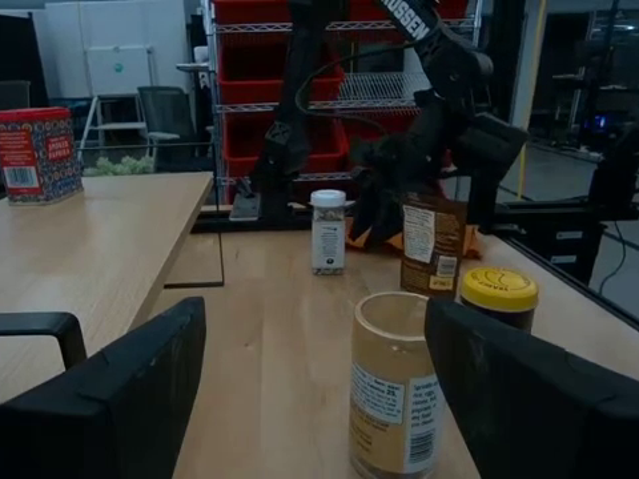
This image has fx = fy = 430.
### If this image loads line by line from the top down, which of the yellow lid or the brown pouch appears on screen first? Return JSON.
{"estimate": "the brown pouch"}

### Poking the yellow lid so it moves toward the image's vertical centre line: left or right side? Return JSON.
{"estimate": "right"}

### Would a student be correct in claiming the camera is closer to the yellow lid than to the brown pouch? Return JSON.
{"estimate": "yes"}

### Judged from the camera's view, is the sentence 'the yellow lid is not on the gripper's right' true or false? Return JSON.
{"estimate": "false"}

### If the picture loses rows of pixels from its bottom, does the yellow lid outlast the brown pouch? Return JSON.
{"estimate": "no"}

